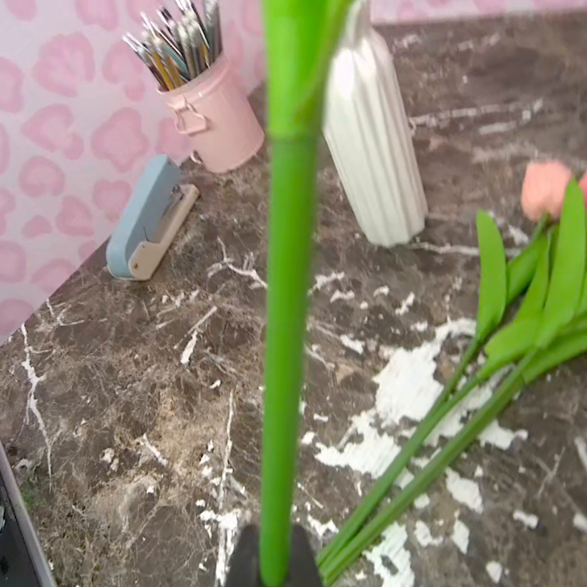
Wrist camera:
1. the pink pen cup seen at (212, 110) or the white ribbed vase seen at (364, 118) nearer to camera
The white ribbed vase.
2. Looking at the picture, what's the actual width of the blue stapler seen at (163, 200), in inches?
Approx. 2.5in.
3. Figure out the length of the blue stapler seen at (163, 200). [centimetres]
Approx. 14.7cm.
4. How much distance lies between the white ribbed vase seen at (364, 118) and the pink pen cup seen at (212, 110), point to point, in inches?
Approx. 11.2in.
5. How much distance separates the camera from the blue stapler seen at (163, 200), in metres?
Approx. 0.543m.
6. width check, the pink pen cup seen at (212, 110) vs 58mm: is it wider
Yes.
